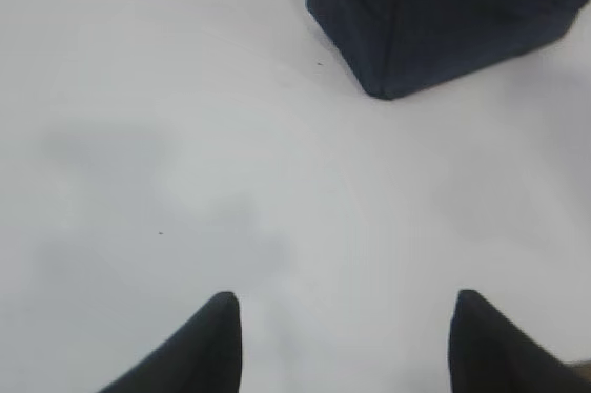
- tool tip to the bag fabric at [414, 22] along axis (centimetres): 27.8
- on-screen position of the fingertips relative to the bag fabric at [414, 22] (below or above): below
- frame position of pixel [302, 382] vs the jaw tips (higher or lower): lower
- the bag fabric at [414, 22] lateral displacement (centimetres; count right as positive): +5.0
